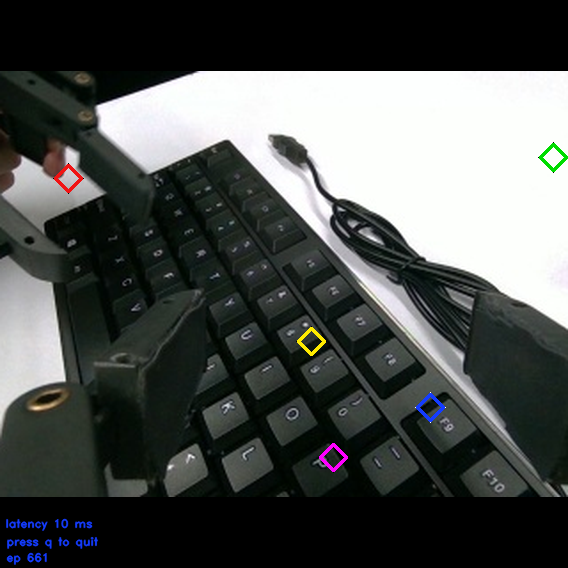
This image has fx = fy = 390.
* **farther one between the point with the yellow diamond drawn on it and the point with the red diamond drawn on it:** The point with the red diamond drawn on it
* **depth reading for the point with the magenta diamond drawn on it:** 0.121 meters
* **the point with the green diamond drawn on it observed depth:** 0.225 meters
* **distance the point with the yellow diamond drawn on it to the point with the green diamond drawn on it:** 0.196 meters
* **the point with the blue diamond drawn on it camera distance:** 0.128 meters
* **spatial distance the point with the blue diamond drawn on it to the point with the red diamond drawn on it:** 0.301 meters
